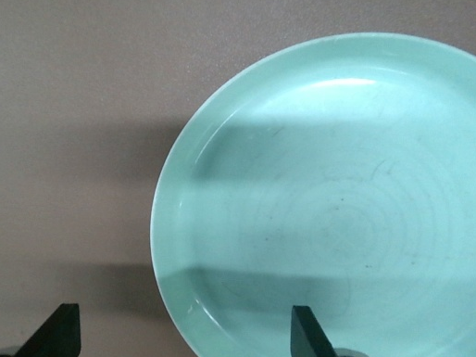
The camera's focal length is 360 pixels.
> From the tips of the fingers, how far is it to the green plate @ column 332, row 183, in mm? Answer in JSON.
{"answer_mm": 92}
